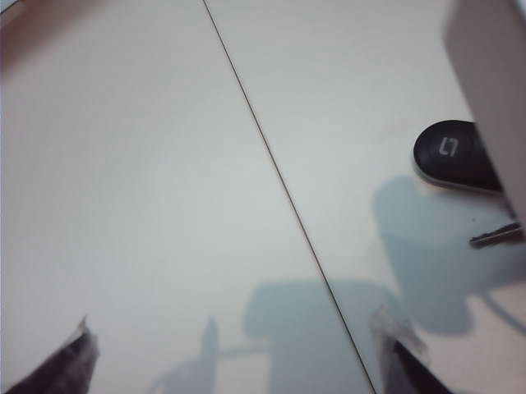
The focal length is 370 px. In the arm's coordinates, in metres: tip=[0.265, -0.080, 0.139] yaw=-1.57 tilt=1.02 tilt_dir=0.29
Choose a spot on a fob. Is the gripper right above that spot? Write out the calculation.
Fob: pixel (449, 155)
Where the gripper would land: (343, 364)
Gap right in the picture ≈ 0.064 m
Gap up in the picture ≈ 0.096 m
Picture right, in the arm's axes = (cos(yaw), sin(yaw)) = (cos(-1.57), sin(-1.57)) = (0.001, -1.000)
Picture up, in the arm's axes = (-sin(yaw), cos(yaw)) = (1.000, 0.001)
Move = gap right × picture right + gap up × picture up = 0.064 × (0.001, -1.000) + 0.096 × (1.000, 0.001) = (0.096, -0.064) m
Target = tip + move = (0.265, -0.080) + (0.096, -0.064) = (0.361, -0.144) m
Length of the move = √(0.096² + (-0.064)²) = 0.115 m
Lined up (within 0.02 m)? 0.115 ≥ 0.02, so no
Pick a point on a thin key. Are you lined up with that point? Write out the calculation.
Thin key: pixel (510, 233)
Where the gripper would land: (343, 364)
Gap right in the picture ≈ 0.084 m
Gap up in the picture ≈ 0.058 m
Picture right, in the arm's axes = (cos(yaw), sin(yaw)) = (cos(-1.57), sin(-1.57)) = (0.001, -1.000)
Picture up, in the arm's axes = (-sin(yaw), cos(yaw)) = (1.000, 0.001)
Move = gap right × picture right + gap up × picture up = 0.084 × (0.001, -1.000) + 0.058 × (1.000, 0.001) = (0.058, -0.084) m
Target = tip + move = (0.265, -0.080) + (0.058, -0.084) = (0.323, -0.164) m
Length of the move = √(0.058² + (-0.084)²) = 0.102 m
Lined up (within 0.02 m)? 0.102 ≥ 0.02, so no
